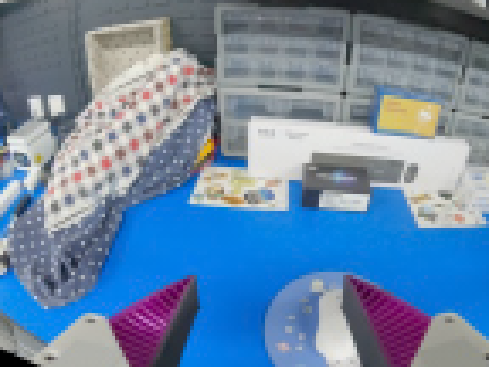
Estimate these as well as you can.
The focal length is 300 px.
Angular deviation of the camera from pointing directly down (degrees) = 53
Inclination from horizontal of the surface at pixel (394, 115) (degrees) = 89
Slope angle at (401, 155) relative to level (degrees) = 88
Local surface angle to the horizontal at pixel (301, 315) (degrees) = 1
